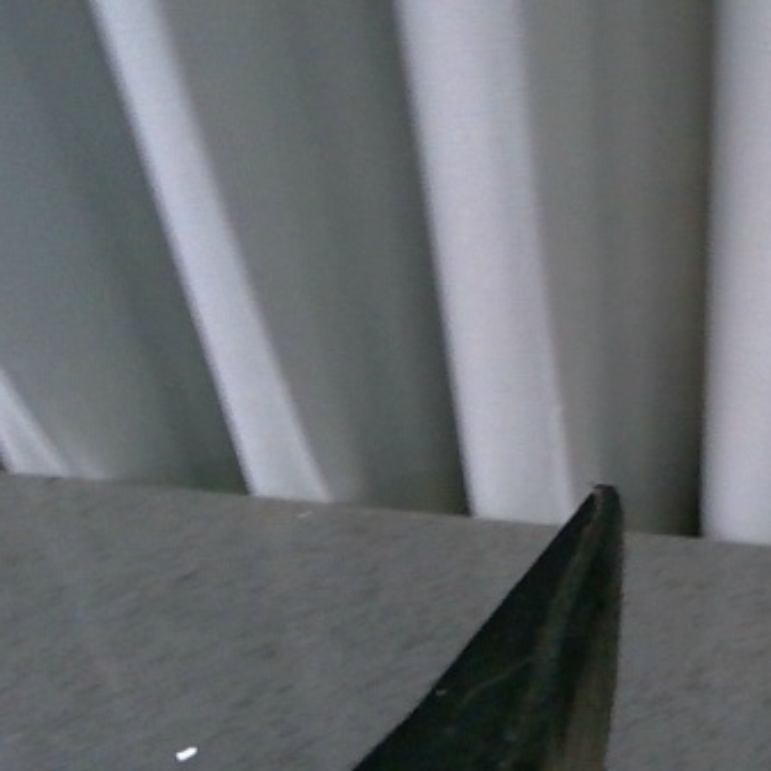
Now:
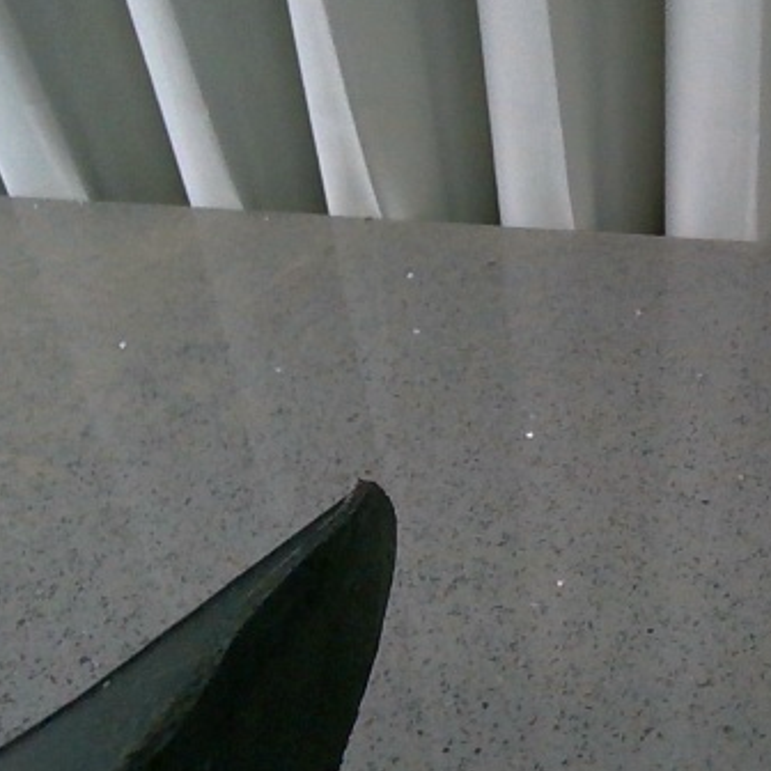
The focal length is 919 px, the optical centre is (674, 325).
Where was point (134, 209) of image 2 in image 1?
out of view
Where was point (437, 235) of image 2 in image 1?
[137, 512]
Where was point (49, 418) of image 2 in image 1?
out of view
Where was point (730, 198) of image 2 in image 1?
[536, 474]
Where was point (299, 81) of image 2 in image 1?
out of view
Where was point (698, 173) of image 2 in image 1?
[487, 443]
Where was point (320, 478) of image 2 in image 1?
out of view
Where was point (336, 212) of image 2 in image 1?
[15, 466]
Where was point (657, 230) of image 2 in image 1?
[455, 492]
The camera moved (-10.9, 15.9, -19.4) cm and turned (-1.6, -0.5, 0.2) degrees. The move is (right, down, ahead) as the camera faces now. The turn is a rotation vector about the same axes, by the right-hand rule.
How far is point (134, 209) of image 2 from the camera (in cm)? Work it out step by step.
In image 1: out of view, so can't triangulate
Depth ≈ 73.2 cm
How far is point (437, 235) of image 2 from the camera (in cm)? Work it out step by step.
In image 1: (137, 512)
Lens distortion: small
Without the rotation = (137, 512) rotated by (1.6, 0.5, -0.2) degrees = (151, 486)
Parallax in x = 151 − 437 = -286 px
Pixels from centre = 151 − 674 = -523 px
Depth = (focal length × move right − pixels from centre × move ahead) / parallax = (919 × (-10.9) − (-523) × (-19.4)) / (-286) = (-10017.1 − 10146.2) / (-286) = -20163.3 / (-286) = 70.5 cm
